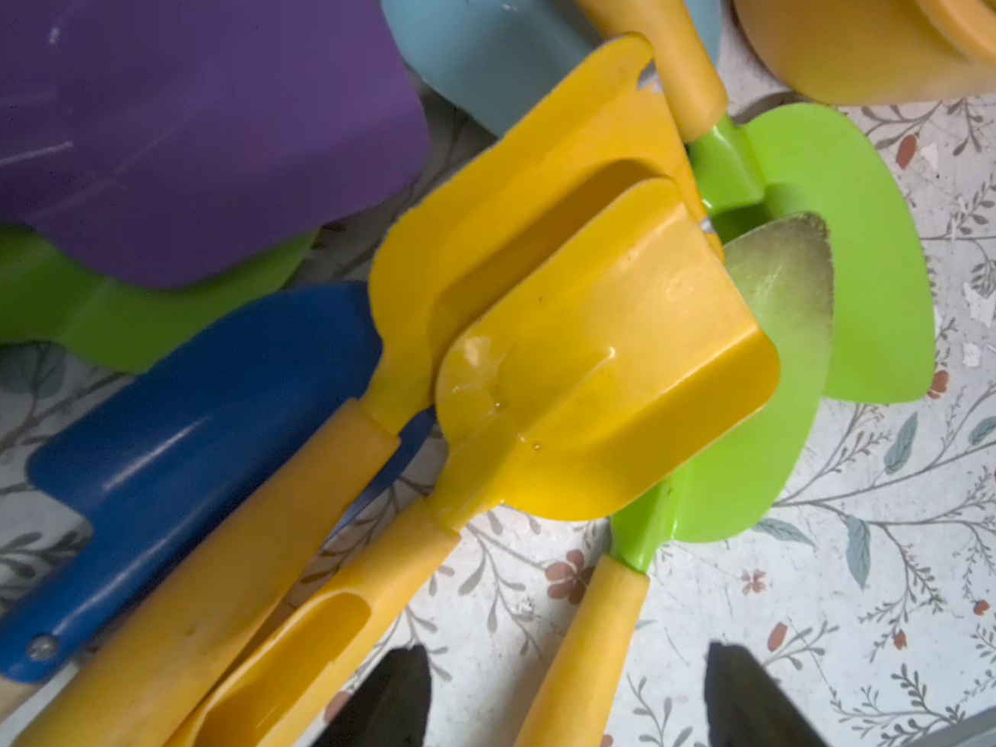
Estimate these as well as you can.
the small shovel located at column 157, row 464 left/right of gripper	Left
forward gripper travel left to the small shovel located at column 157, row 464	0.036 m
